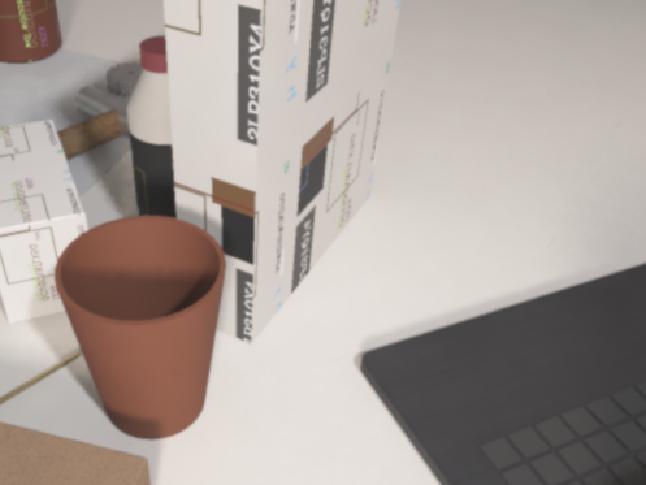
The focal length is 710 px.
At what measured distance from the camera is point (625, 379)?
448 millimetres

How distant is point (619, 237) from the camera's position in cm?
58.6

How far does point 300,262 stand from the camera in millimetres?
494

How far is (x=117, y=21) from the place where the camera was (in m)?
0.860

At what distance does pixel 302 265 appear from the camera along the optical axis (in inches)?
19.66

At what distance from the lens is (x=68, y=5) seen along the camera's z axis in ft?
2.917

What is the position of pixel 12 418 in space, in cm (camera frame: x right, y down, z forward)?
(-18.0, 10.2, 39.5)

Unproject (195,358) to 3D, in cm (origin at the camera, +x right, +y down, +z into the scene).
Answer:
(-6.6, 6.0, 36.0)

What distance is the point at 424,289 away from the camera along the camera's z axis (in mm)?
516

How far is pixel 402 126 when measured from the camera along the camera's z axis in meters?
0.703

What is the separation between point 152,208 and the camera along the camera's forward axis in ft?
1.688
